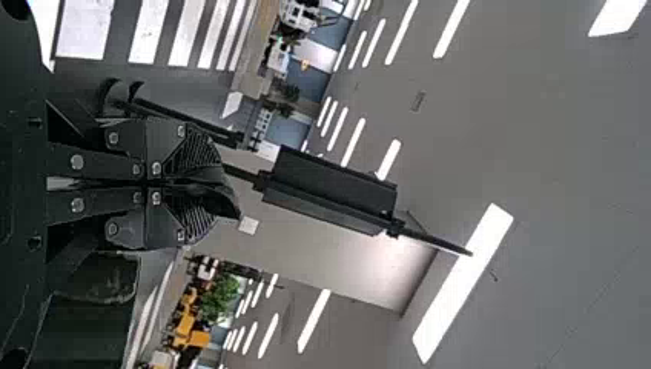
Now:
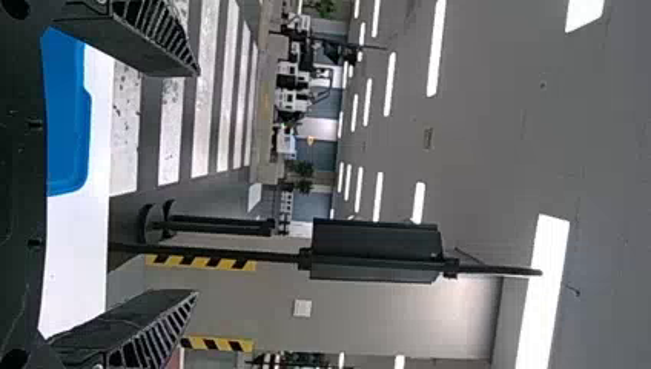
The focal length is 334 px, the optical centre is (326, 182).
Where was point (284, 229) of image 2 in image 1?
[254, 147]
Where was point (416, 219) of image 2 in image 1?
[381, 174]
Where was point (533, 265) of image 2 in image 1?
[468, 246]
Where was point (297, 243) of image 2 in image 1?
[260, 164]
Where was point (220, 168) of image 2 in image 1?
[202, 64]
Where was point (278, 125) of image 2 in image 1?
[276, 38]
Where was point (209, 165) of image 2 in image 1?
[191, 57]
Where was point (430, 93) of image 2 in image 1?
[437, 54]
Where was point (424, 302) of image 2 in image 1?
[361, 250]
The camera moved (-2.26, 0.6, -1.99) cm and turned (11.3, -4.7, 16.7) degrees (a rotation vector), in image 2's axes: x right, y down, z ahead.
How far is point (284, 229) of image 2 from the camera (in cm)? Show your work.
In image 1: (254, 147)
Lens distortion: small
Corrected for the turn = (254, 147) rotated by (-11.3, 4.7, -16.7) degrees = (284, 230)
Parallax in y = 230 − 229 = 1 px, too small to triangulate
Depth ≈ 1132.6 cm
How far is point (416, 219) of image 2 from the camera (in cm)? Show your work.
In image 1: (381, 174)
Lens distortion: small
Corrected for the turn = (381, 174) rotated by (-11.3, 4.7, -16.7) degrees = (415, 220)
Parallax in x = 415 − 416 = -1 px, too small to triangulate
Depth ≈ 440.4 cm
